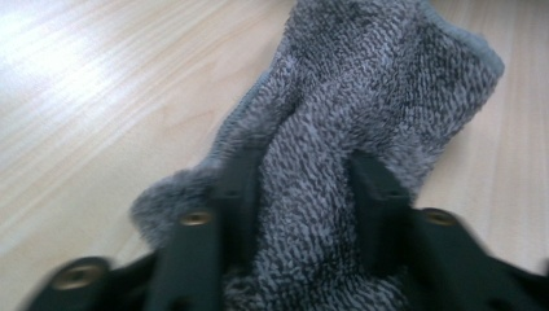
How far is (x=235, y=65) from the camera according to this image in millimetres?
162

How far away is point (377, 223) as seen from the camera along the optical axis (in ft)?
0.238

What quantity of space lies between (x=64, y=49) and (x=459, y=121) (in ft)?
0.675

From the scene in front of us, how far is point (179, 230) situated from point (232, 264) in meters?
0.022

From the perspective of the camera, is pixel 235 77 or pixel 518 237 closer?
pixel 518 237

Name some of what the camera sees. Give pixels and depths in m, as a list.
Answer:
- towel (363, 84): 0.100 m

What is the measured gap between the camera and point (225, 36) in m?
0.176

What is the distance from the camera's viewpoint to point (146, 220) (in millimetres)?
88

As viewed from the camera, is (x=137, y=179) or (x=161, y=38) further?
(x=161, y=38)

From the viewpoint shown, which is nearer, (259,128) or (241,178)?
(241,178)

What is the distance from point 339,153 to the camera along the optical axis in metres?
0.094

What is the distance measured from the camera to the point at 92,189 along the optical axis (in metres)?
0.116

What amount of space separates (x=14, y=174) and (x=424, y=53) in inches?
6.79

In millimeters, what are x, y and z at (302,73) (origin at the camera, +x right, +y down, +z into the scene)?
(11, -34, 115)

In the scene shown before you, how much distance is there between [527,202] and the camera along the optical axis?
12.2cm

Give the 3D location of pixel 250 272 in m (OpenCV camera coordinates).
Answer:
(-0.007, 0.034, 0.081)

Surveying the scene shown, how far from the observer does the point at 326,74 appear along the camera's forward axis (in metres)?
0.111
